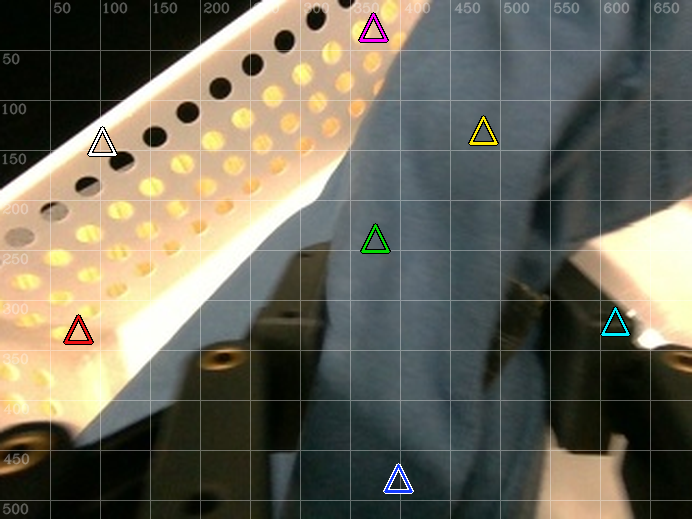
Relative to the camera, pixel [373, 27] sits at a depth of 19.5 cm.
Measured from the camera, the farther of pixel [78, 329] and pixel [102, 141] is pixel [78, 329].
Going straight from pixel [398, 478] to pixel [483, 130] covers 5.2 cm.
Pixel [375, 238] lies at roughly 7.4 cm from the camera.
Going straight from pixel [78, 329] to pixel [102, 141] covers 9.4 cm.
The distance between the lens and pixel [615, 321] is 7.1 cm.
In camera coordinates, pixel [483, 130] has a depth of 7.0 cm.
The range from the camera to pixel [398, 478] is 6.5 cm.
